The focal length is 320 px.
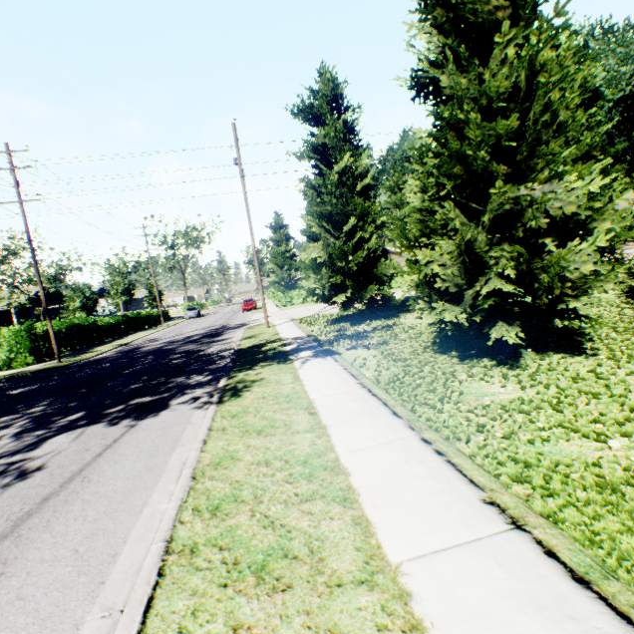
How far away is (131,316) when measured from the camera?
34531 mm

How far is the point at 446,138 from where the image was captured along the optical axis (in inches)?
261

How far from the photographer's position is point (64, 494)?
14.6 ft

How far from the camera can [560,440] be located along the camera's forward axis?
13.0 ft

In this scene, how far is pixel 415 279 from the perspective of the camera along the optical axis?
709cm

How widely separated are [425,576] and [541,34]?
7744 millimetres

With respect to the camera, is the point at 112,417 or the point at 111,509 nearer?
the point at 111,509

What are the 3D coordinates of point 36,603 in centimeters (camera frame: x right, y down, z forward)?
(-246, 251, 280)

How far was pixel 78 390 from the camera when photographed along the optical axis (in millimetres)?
10828

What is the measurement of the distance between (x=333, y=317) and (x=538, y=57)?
1551 centimetres

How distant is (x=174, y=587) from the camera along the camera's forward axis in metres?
2.61

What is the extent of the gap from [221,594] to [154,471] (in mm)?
2834

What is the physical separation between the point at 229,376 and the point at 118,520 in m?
5.51

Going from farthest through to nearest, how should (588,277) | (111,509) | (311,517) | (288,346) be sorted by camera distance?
(288,346), (588,277), (111,509), (311,517)

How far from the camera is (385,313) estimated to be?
1867cm

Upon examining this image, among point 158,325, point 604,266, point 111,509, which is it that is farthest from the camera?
point 158,325

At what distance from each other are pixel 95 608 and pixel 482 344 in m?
9.12

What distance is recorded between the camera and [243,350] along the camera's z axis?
13070 millimetres

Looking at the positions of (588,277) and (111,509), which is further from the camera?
(588,277)

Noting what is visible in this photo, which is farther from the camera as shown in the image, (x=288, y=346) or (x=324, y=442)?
(x=288, y=346)

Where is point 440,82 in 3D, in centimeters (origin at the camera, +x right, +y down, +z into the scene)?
(265, -505, 687)

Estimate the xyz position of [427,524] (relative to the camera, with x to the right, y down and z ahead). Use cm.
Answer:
(99, 187, 287)

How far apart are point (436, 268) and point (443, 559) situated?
5.37 m
